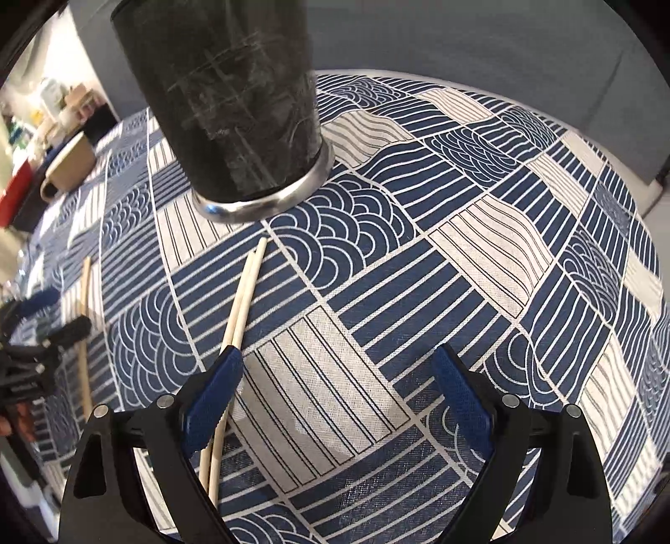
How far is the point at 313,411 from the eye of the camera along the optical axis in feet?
0.352

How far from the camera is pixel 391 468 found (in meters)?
0.092

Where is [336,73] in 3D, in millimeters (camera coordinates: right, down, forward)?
(4, -286, 274)

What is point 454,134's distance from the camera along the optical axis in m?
0.196

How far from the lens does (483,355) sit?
112 mm

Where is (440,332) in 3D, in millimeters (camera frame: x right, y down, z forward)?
(53, 27, 120)

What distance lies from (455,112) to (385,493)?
333 millimetres

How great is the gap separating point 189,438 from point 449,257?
0.150m

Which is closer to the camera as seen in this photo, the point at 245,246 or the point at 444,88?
the point at 245,246

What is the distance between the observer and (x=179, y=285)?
142 mm

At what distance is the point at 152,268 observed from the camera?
0.150 m

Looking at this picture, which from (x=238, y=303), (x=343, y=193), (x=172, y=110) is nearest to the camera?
(x=172, y=110)

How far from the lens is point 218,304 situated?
13.5 cm

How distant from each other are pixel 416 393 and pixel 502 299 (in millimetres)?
73

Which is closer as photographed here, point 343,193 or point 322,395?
point 322,395

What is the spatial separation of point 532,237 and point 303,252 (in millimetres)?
159

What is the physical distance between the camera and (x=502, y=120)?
0.214 metres
